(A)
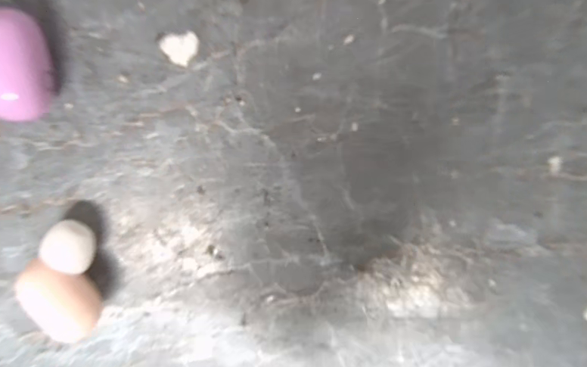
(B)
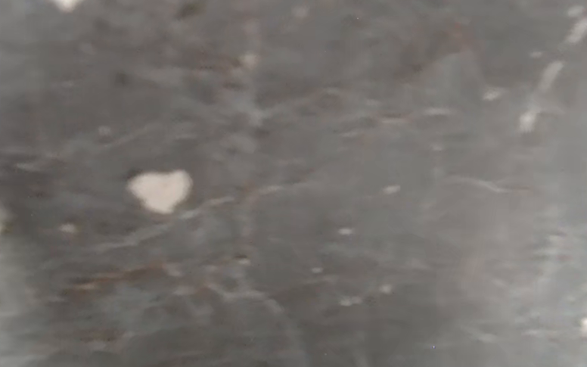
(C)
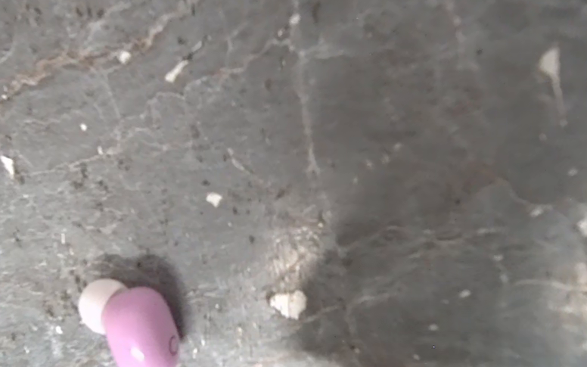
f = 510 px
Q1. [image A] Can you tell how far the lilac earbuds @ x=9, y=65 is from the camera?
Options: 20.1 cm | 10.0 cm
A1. 10.0 cm

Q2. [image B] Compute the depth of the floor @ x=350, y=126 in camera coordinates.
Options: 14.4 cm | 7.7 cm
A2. 7.7 cm

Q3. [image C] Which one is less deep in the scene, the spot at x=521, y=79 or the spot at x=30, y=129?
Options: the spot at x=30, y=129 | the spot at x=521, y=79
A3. the spot at x=521, y=79

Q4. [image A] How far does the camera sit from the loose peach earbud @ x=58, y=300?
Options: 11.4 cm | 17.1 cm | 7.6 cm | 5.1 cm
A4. 11.4 cm

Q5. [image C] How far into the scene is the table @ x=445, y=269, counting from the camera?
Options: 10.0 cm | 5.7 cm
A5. 10.0 cm

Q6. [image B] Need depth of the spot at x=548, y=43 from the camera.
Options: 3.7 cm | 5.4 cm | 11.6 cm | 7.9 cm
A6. 7.9 cm

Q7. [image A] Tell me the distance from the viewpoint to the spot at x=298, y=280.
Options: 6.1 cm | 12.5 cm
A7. 12.5 cm

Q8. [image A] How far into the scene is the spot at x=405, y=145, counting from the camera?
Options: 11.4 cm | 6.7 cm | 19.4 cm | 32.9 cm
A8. 11.4 cm

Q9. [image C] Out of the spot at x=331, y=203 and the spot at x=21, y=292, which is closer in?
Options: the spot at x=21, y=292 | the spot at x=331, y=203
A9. the spot at x=331, y=203

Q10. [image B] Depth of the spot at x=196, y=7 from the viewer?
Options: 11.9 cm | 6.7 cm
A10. 6.7 cm

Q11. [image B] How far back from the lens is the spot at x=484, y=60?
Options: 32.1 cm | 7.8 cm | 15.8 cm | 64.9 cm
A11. 7.8 cm

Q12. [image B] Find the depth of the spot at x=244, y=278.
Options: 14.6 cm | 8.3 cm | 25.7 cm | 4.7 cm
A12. 8.3 cm

